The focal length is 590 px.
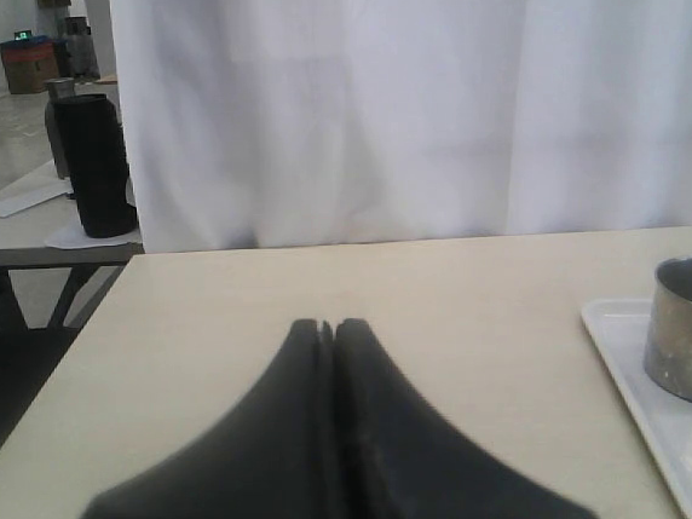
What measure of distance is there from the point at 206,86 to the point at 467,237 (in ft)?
1.092

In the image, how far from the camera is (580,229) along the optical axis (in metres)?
0.693

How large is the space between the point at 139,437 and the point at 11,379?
21.7 centimetres

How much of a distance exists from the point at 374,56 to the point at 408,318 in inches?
10.27

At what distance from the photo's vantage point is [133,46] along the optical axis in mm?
571

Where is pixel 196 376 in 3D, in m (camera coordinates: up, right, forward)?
(-0.094, -0.120, 0.482)

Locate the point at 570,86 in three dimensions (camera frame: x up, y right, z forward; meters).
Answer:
(0.177, 0.230, 0.610)

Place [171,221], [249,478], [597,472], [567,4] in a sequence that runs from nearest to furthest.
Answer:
[249,478] < [597,472] < [567,4] < [171,221]

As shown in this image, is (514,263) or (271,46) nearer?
(271,46)

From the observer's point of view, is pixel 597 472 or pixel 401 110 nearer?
pixel 597 472

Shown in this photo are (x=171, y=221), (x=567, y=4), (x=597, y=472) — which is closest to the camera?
(x=597, y=472)

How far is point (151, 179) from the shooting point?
642 mm

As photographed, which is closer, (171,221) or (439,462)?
(439,462)

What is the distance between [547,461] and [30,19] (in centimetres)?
505.3

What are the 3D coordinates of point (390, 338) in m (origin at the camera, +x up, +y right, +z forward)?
(-0.068, 0.038, 0.517)

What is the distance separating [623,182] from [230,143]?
1.421 ft

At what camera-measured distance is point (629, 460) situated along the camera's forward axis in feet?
1.260

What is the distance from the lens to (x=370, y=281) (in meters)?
0.611

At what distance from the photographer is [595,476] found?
375 mm

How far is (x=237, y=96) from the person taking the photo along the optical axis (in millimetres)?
600

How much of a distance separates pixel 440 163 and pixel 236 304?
0.868 feet

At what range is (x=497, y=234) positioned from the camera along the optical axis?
691 mm

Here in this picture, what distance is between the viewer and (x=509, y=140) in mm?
635
